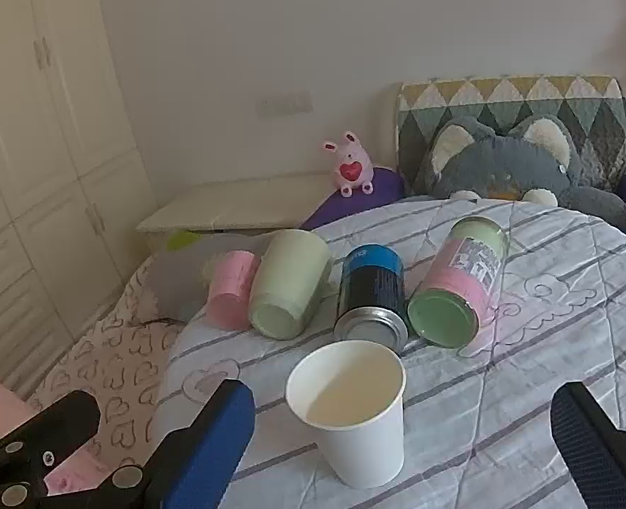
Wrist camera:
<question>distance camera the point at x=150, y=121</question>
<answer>1.99 meters</answer>
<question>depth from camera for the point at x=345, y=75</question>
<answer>1.44 meters</answer>
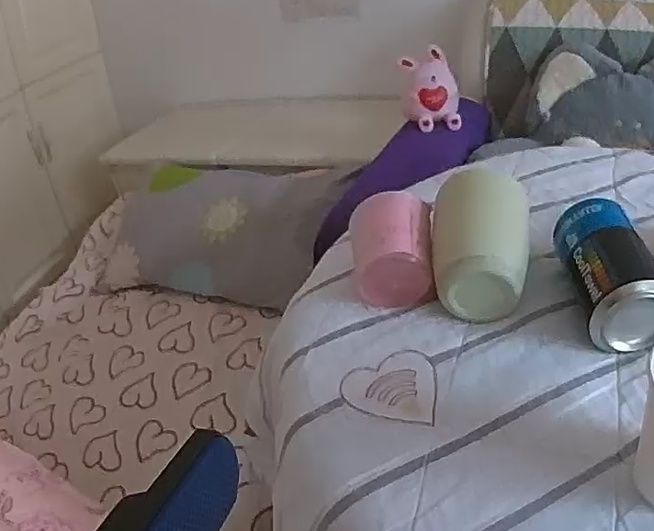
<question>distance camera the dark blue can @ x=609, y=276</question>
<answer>0.33 meters</answer>
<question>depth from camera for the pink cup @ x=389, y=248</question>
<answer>0.40 meters</answer>
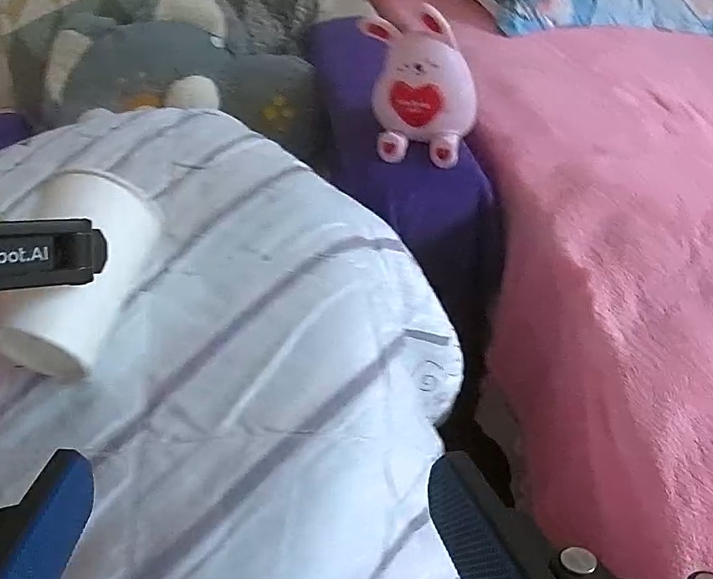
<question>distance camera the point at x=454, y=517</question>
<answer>0.10 meters</answer>
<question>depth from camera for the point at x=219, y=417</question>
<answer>0.20 meters</answer>
